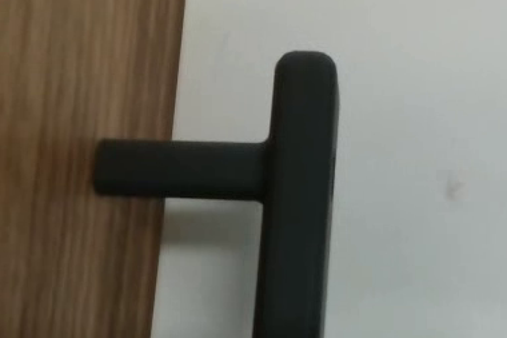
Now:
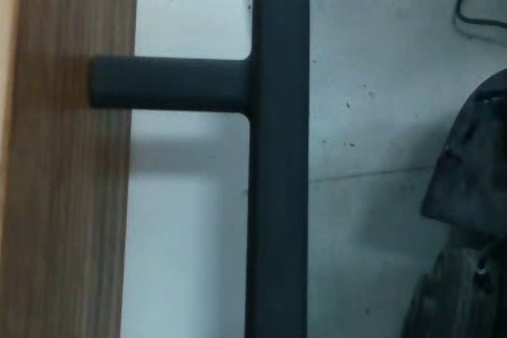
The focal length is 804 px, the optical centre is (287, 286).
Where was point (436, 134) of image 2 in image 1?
out of view
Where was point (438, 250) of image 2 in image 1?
out of view
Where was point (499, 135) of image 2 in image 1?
out of view
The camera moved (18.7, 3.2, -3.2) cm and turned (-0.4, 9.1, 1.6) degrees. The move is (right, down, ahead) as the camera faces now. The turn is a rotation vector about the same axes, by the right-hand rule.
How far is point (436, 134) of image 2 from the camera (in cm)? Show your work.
In image 1: out of view, so can't triangulate
Depth ≈ 83.2 cm
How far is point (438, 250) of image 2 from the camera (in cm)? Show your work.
In image 1: out of view, so can't triangulate
Depth ≈ 80.9 cm
